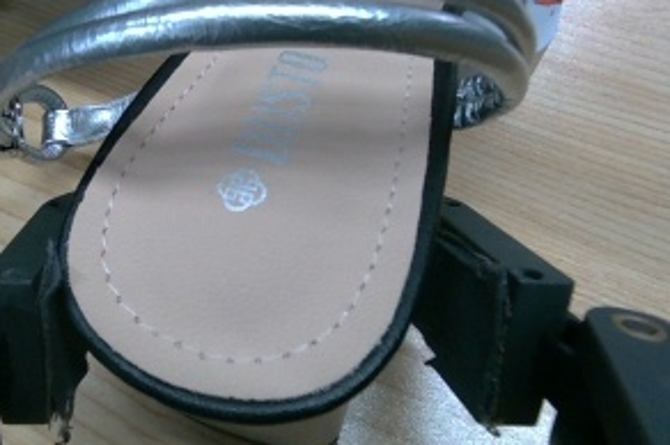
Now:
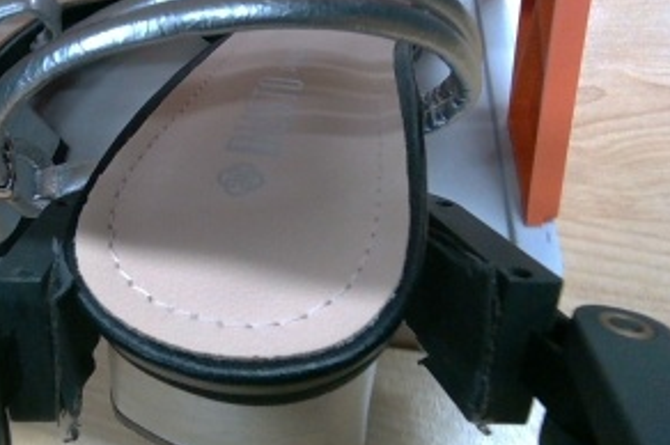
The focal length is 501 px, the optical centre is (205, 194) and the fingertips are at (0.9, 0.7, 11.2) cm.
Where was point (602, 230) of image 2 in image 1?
[600, 35]
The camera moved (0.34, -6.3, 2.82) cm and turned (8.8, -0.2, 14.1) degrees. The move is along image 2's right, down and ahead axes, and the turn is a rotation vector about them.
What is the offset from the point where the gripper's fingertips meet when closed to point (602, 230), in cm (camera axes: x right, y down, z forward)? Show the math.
Match in image 1: (600, 35)
Lens distortion: small
With the camera's turn undone = (600, 35) rotated by (-8.8, 0.2, -14.1) degrees = (544, 29)
Parallax in y = 29 − 230 = -201 px
Pixels from centre = 29 − 194 = -165 px
Depth = (focal length × move down − pixels from centre × move ahead) / parallax = (501 × (-6.3) − (-165) × 2.82) / (-201) = (-3156.3 − (-465.3)) / (-201) = -2691 / (-201) = 13.4 cm
Right of the camera ≈ 10.8 cm
Down from the camera ≈ 1.0 cm
Offset = (right, down, depth) − fingertips = (10.8, 1.0, 13.4) − (0.9, 0.7, 11.2) = (9.9, 0.3, 2.2) cm
Between the fingers? no
